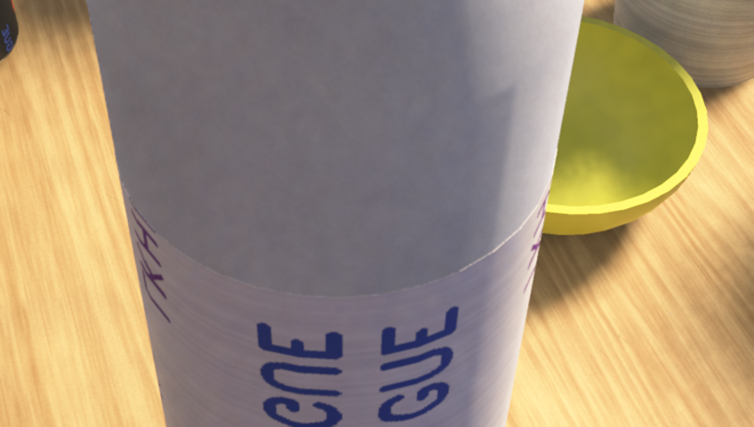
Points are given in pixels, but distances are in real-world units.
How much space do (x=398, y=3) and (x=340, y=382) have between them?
0.245ft

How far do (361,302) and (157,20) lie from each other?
0.054 metres

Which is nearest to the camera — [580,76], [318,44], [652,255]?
[318,44]

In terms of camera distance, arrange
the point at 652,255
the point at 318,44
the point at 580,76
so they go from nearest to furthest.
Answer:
the point at 318,44, the point at 652,255, the point at 580,76

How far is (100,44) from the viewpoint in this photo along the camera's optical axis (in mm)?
181

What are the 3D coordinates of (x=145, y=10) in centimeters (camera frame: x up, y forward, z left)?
(2.7, 16.7, 3.1)

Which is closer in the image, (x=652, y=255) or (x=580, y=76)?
(x=652, y=255)

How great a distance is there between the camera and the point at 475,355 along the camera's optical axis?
218 millimetres

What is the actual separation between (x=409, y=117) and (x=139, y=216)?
5.8cm

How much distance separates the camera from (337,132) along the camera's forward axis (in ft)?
0.540

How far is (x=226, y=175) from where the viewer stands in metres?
0.175

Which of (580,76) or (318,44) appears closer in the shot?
(318,44)

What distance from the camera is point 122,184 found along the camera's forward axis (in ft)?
0.676

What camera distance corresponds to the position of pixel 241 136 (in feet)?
0.551

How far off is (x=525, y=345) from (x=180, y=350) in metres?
0.170

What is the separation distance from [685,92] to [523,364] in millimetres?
107

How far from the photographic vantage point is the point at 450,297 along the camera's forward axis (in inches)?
7.83

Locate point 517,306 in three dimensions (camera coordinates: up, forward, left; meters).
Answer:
(-0.017, 0.223, -0.025)

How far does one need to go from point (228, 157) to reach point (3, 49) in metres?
0.294

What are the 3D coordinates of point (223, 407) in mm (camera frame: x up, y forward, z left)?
(-35, 224, 27)

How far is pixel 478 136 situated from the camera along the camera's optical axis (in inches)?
6.83

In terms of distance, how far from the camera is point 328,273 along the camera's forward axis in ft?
0.613

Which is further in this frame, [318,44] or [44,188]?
[44,188]
